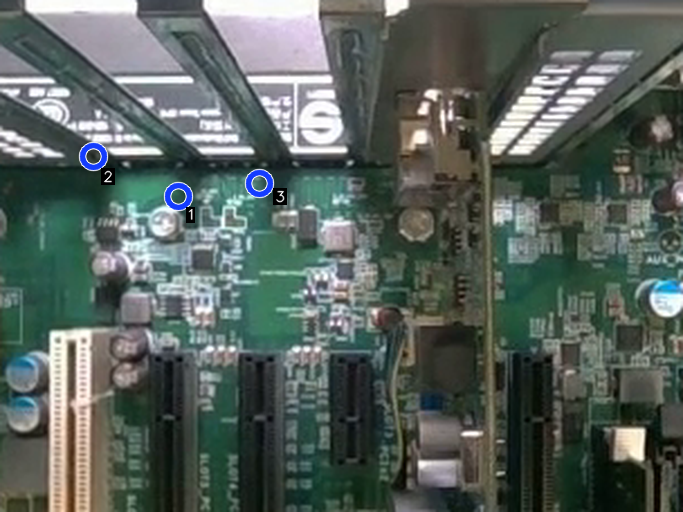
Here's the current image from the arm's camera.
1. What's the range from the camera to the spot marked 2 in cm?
approx. 19.9 centimeters
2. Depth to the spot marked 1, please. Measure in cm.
approx. 21.0 centimeters
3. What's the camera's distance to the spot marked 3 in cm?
approx. 21.0 centimeters
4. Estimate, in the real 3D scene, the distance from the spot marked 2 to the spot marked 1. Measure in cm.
approx. 2.2 centimeters
